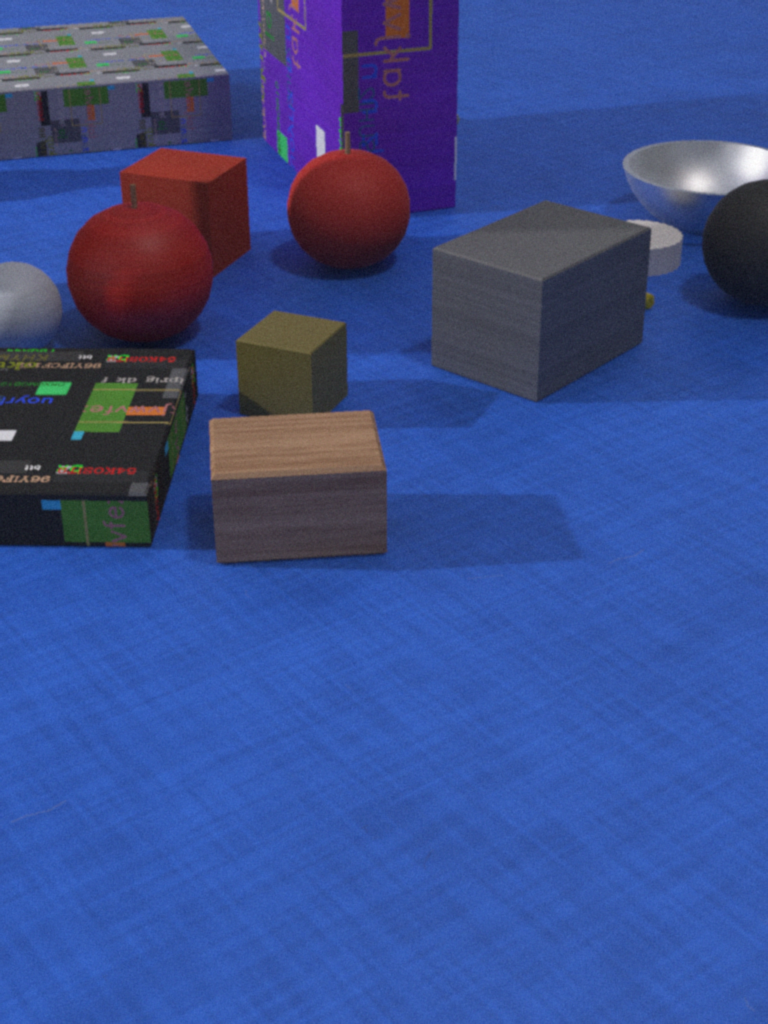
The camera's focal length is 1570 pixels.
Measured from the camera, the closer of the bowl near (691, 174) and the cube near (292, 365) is the cube.
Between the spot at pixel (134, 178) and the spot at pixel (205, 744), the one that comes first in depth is the spot at pixel (205, 744).
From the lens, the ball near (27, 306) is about 0.66 m away.
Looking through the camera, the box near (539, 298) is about 0.61 m away.
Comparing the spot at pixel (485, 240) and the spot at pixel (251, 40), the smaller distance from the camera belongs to the spot at pixel (485, 240).
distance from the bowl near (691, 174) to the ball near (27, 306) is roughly 0.38 m
